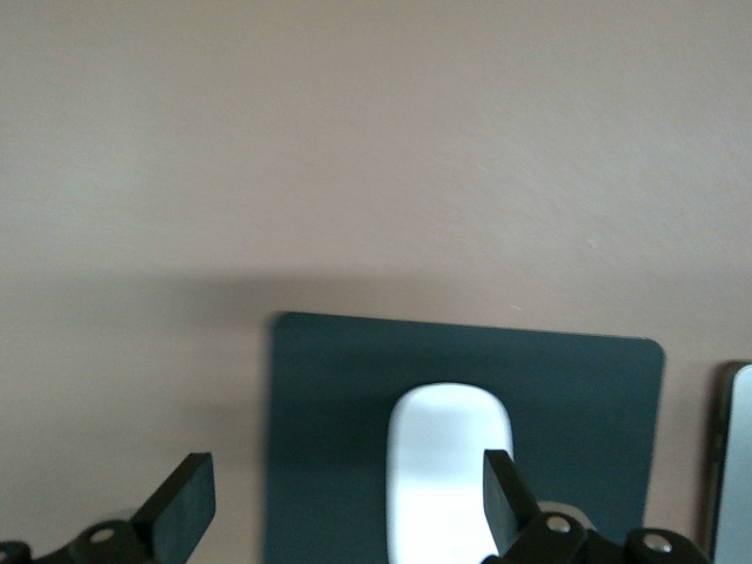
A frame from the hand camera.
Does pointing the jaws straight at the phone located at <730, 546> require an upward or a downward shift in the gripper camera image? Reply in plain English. To line up on the phone located at <730, 546>, the camera view shows the gripper should go down.
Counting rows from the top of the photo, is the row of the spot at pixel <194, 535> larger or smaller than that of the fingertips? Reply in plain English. The row number is larger for the spot at pixel <194, 535>.
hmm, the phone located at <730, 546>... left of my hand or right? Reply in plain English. To bring the tool in line with the phone located at <730, 546>, nudge it right.
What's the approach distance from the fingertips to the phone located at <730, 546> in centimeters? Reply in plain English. Along where the gripper points, the separation between its tips and the phone located at <730, 546> is 6.6 centimeters.
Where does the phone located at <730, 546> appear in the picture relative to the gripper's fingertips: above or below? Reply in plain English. In the picture, the phone located at <730, 546> is below the gripper's fingertips.
